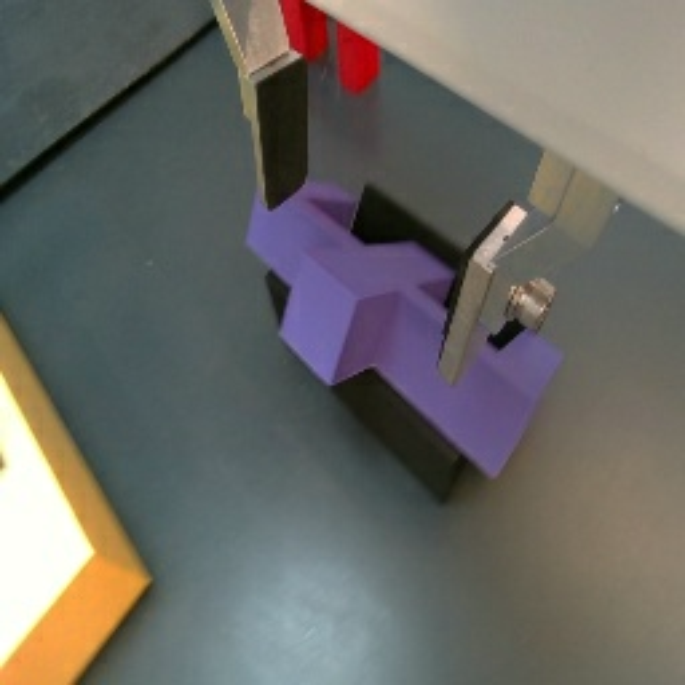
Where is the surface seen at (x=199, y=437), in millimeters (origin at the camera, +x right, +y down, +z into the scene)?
(-79, 41, 246)

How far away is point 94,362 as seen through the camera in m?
0.276

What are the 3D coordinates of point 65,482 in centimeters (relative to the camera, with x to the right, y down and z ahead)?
(-12.6, 4.8, 19.5)

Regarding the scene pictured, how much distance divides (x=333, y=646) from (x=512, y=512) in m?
0.101

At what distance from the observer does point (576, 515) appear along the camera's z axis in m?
0.205

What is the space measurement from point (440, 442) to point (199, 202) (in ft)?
0.796

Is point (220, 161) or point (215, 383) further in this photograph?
point (220, 161)

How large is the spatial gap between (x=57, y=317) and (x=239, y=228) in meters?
0.138

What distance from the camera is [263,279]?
289 mm

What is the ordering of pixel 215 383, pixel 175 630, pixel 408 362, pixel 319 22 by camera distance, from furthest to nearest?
pixel 319 22 → pixel 215 383 → pixel 175 630 → pixel 408 362

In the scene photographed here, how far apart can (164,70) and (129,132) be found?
72 mm

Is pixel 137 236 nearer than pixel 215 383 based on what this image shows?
No

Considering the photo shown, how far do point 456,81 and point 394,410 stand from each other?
133mm

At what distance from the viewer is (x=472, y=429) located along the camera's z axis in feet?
0.560

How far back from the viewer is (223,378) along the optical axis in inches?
10.26

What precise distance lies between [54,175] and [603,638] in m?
0.458

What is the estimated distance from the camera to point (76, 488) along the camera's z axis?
204 millimetres

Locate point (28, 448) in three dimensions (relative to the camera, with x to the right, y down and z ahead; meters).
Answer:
(-0.143, 0.036, 0.193)

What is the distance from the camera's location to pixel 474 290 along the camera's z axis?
10.5 cm

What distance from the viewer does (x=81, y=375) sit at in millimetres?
273

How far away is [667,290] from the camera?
25.1cm

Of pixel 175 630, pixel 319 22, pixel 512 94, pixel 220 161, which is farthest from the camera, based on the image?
pixel 319 22

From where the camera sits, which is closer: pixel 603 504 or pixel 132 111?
pixel 603 504
